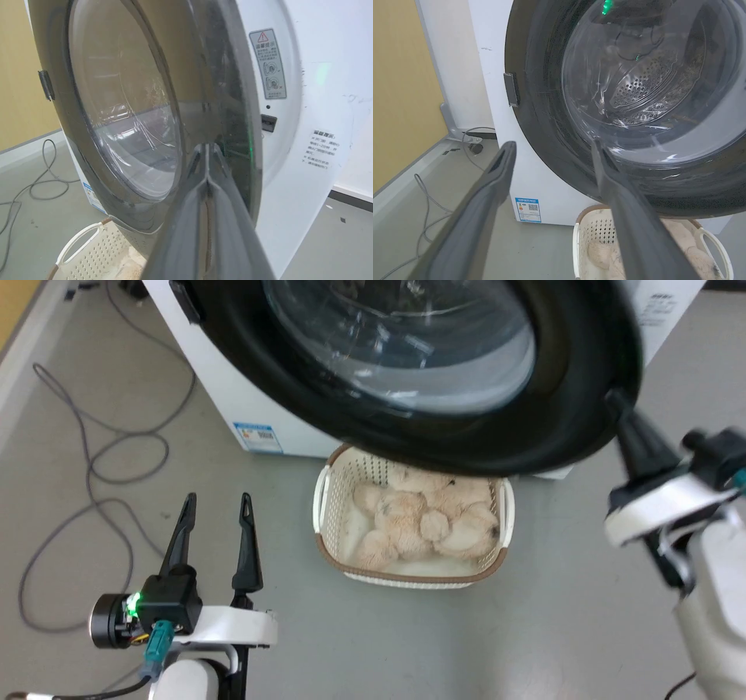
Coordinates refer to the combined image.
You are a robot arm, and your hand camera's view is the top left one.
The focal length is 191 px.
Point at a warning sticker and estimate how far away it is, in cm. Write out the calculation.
Location: (268, 63)
Edges: (260, 30), (278, 98)
Size in pixels = sqrt((278 - 260)**2 + (98 - 30)**2) = 70 px
Real size ~ 8.2 cm
Distance = focal length * real size / size in pixels = 191 * 8.2 / 70 = 22.4 cm
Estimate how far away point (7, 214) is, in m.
0.649
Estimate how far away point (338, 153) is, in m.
0.214
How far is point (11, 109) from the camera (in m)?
0.822
